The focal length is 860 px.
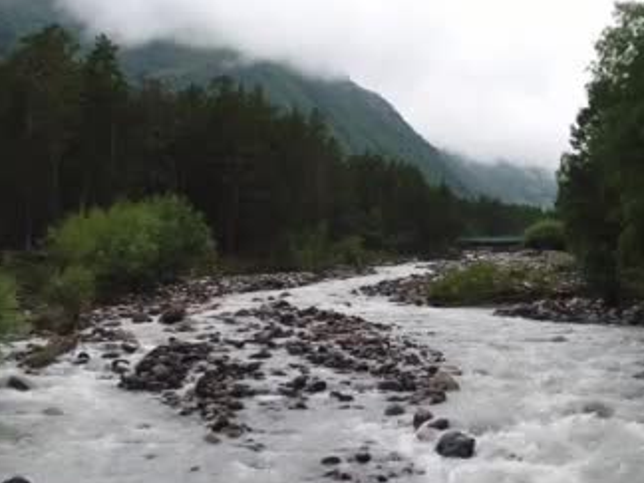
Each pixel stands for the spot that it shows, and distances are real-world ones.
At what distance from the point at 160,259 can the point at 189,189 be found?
3117cm

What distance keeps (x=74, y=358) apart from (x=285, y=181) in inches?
2341

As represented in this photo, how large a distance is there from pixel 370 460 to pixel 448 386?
5.30 m

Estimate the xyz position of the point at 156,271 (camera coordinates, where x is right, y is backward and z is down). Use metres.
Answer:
(-8.19, -43.74, 1.51)

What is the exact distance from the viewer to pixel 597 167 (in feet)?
114

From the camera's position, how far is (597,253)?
34707 mm

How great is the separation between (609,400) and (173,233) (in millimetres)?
33294

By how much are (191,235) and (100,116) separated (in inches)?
715

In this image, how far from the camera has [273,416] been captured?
612 inches

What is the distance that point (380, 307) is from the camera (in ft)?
126

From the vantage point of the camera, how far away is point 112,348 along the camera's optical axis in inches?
891

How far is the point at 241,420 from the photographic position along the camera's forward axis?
15204mm

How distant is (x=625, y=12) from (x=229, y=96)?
46866 millimetres

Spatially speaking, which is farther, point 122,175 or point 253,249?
point 253,249

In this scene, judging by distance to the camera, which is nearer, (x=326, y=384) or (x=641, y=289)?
(x=326, y=384)

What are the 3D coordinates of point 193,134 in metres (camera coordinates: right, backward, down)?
(-10.39, -72.11, -8.74)

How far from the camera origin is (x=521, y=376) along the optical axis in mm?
18943

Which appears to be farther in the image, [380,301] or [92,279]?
[380,301]

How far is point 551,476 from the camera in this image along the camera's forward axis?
1145 cm

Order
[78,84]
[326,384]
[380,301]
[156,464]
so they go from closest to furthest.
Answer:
1. [156,464]
2. [326,384]
3. [380,301]
4. [78,84]

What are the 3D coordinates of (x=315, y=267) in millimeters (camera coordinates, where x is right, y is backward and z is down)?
(-513, -69345, 2087)

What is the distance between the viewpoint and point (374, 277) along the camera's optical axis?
213 feet

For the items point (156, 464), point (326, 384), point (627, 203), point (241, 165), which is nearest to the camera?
point (156, 464)
